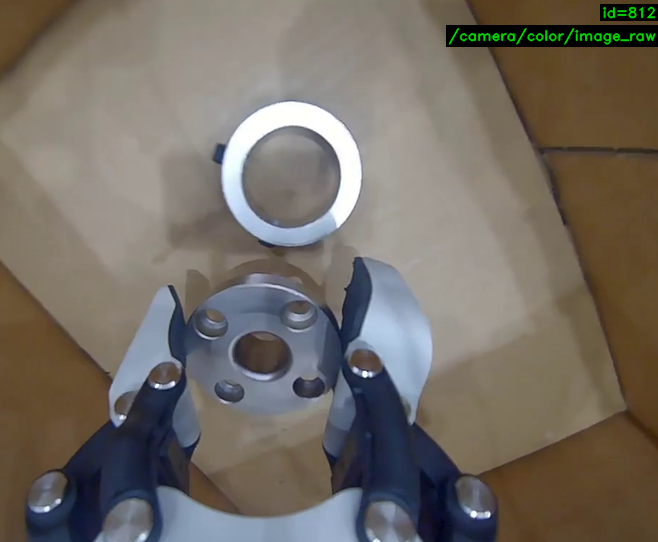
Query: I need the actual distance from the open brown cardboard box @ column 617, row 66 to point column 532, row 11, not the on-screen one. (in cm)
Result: 2.9
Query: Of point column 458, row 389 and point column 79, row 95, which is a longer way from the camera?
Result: point column 458, row 389
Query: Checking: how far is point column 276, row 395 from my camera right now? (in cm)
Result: 11.2
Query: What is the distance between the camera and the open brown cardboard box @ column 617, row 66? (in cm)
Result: 9.1
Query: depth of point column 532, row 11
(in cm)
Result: 10.2
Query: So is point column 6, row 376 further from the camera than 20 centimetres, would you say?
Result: no
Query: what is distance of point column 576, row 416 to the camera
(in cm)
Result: 18.5
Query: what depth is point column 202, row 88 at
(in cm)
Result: 12.1
